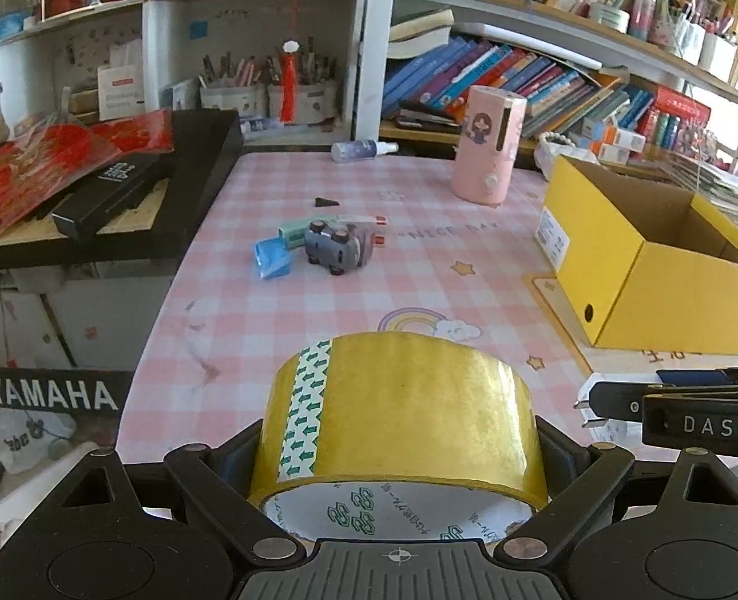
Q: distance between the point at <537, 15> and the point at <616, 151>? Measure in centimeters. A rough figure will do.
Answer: 34
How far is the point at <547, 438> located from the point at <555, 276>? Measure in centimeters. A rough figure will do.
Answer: 39
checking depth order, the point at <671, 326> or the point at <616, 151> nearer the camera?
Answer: point at <671, 326>
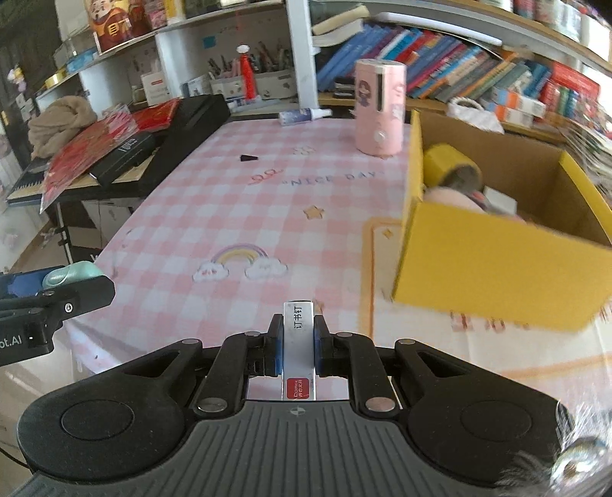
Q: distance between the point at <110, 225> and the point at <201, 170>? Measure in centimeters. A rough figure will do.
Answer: 101
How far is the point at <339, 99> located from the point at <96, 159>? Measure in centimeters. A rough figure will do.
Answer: 61
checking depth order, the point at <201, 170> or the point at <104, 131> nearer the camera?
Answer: point at <201, 170>
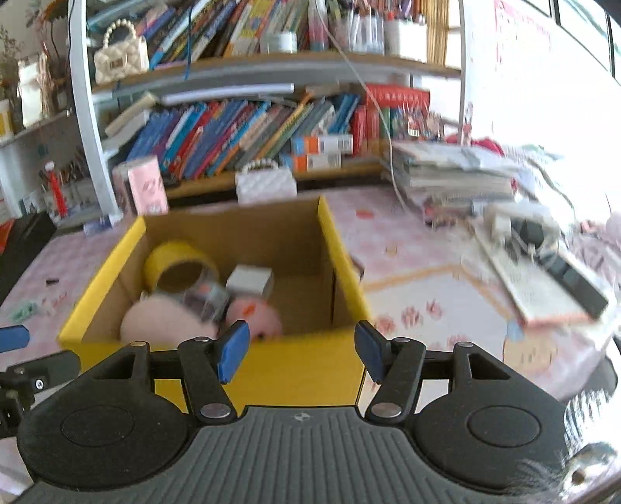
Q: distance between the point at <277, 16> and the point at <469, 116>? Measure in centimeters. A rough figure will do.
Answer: 56
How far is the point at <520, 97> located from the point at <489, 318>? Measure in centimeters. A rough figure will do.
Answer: 129
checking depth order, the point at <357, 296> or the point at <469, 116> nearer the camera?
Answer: point at <357, 296>
